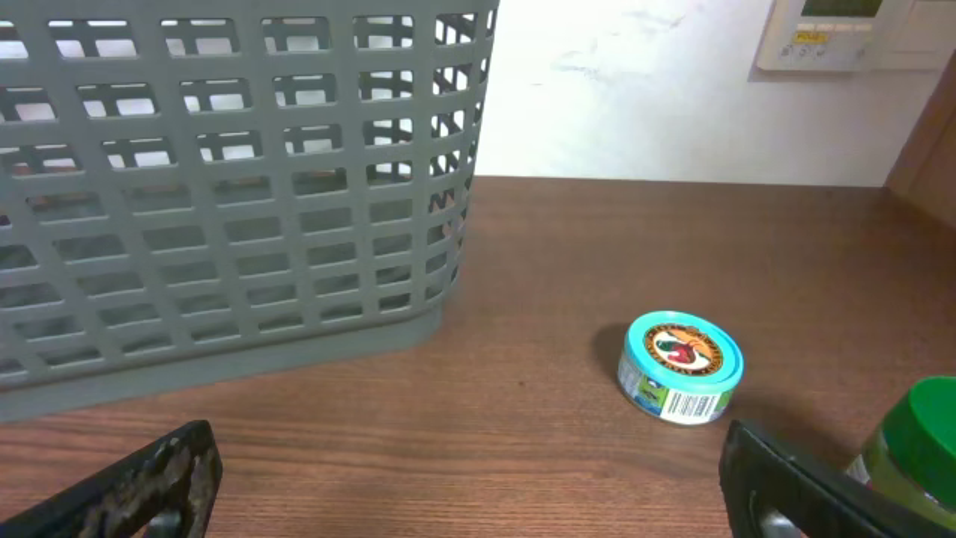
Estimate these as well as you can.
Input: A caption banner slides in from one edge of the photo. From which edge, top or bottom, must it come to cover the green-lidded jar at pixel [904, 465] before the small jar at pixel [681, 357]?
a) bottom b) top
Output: a
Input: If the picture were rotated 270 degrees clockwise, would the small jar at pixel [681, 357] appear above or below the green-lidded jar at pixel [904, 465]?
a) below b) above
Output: a
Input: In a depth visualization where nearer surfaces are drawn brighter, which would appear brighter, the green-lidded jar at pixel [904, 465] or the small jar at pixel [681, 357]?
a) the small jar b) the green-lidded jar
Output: b
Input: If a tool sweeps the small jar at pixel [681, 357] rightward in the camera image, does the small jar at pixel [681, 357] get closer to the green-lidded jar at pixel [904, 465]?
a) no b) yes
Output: b
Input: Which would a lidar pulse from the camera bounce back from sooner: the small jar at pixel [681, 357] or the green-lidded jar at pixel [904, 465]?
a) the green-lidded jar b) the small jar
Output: a
